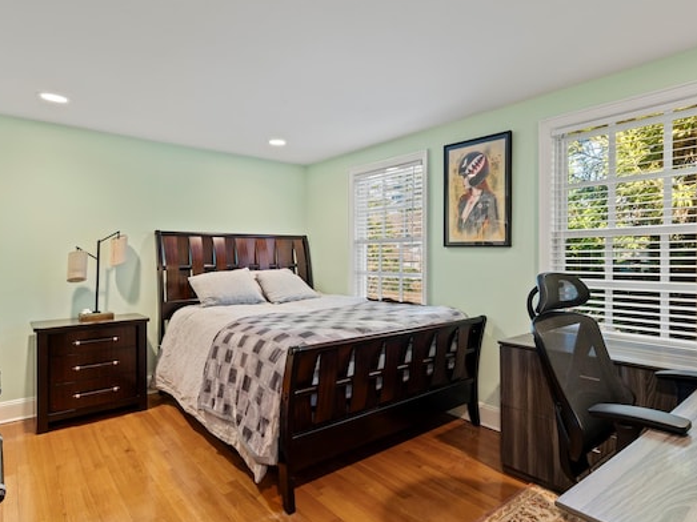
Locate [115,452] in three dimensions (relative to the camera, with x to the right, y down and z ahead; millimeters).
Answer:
(-1518, 1247, 2831)

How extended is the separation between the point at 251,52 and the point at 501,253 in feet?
7.01

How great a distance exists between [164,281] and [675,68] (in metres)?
4.08

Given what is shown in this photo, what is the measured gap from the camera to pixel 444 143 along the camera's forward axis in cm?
349

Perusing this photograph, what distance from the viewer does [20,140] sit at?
3413mm

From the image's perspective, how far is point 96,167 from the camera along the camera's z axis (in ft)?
12.3

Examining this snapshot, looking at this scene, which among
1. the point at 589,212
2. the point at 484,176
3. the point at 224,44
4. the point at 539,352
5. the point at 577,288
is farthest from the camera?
the point at 484,176

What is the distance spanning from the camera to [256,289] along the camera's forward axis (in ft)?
13.2

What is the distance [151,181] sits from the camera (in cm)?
403

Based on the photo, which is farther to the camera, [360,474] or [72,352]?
[72,352]

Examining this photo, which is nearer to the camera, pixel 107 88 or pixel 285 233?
pixel 107 88

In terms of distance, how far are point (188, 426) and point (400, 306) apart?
1880 millimetres

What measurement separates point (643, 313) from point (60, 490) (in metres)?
3.42

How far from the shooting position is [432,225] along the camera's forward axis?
142 inches

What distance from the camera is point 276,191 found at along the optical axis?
15.9ft

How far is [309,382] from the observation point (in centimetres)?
223

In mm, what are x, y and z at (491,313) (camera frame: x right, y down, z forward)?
(1083, 397, 3155)

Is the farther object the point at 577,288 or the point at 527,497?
the point at 527,497

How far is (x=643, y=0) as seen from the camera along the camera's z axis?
1.77m

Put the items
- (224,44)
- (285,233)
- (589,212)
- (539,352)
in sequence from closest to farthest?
(539,352), (224,44), (589,212), (285,233)

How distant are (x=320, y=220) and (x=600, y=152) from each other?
2.99 m

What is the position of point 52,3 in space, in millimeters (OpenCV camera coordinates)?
(-1283, -1122, 1874)

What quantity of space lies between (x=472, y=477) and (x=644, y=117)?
2.34 m
